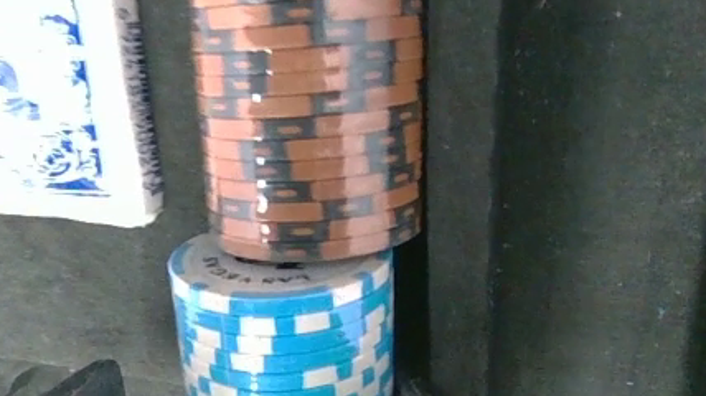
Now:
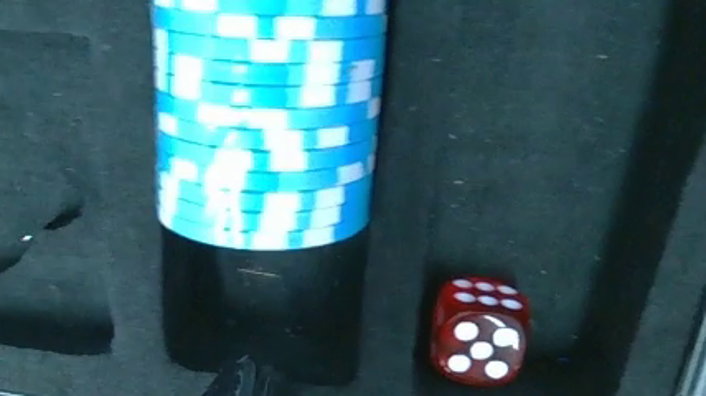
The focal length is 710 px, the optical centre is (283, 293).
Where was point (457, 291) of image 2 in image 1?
out of view
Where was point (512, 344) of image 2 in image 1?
out of view
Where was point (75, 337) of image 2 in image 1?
out of view
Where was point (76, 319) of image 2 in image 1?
out of view
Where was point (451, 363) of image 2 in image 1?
out of view
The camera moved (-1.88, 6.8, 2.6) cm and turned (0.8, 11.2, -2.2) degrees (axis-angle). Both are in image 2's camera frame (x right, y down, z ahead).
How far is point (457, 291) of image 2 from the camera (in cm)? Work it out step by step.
In image 1: out of view, so can't triangulate
Depth ≈ 14.6 cm
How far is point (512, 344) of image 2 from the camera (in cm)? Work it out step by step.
In image 1: out of view, so can't triangulate
Depth ≈ 14.1 cm
